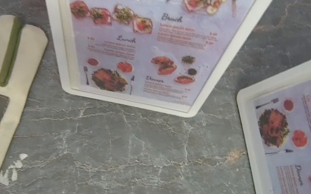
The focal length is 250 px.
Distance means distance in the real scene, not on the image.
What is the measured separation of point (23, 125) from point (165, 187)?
18.5cm

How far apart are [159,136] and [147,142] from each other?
1.7 cm

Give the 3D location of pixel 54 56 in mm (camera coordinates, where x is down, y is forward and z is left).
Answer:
(-50, 319, 134)

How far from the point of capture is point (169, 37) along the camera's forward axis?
22.0 cm

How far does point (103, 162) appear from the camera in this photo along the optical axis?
295 millimetres

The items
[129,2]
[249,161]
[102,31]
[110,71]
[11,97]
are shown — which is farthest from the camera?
[249,161]

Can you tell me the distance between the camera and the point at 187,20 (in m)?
0.204

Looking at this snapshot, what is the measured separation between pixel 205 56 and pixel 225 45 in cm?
2.1

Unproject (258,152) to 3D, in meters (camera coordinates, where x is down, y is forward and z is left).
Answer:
(0.061, 0.303, -0.119)

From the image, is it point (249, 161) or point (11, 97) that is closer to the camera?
point (11, 97)

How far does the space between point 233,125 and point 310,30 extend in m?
0.195

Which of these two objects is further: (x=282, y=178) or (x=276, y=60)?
(x=276, y=60)

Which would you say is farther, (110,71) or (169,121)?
(169,121)

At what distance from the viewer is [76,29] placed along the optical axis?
222 millimetres

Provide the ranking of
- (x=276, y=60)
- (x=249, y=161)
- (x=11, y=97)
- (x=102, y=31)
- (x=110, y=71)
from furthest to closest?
(x=276, y=60), (x=249, y=161), (x=11, y=97), (x=110, y=71), (x=102, y=31)

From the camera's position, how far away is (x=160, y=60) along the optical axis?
24.7 centimetres

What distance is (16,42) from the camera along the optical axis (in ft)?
0.992

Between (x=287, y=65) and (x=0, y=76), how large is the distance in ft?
1.269

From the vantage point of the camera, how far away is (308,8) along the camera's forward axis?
1.344 feet

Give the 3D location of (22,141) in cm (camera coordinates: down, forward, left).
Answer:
(4.9, 28.6, 15.9)

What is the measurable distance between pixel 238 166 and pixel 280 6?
242mm

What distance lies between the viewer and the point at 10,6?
1.069 ft

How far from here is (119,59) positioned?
0.250 metres
